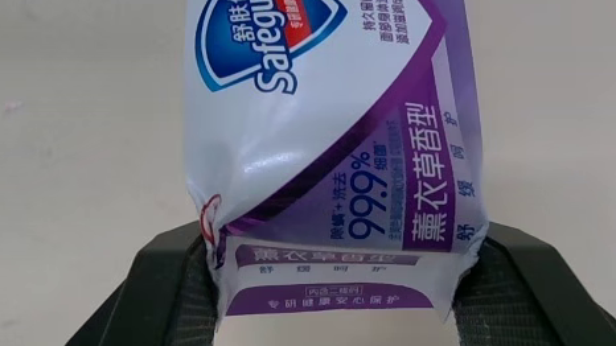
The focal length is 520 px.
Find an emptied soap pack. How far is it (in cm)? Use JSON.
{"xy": [335, 148], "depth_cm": 7.7}
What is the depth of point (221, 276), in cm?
8.6
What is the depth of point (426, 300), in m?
0.092
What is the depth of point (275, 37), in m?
0.086
